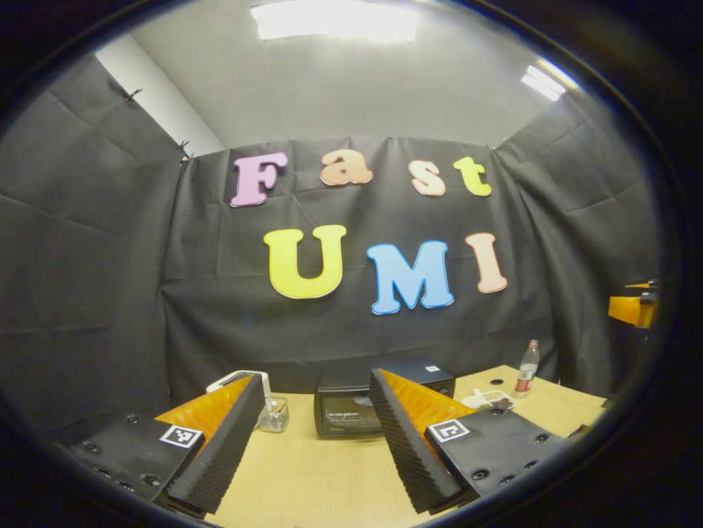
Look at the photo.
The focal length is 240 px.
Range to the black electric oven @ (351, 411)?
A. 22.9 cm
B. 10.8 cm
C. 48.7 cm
C. 48.7 cm
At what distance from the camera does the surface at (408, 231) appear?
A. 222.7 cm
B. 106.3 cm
B. 106.3 cm
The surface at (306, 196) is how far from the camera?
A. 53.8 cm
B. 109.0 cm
B. 109.0 cm
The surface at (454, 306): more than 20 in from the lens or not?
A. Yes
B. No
A. Yes
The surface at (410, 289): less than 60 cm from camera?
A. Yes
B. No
B. No
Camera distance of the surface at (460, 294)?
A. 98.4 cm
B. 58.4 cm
A. 98.4 cm
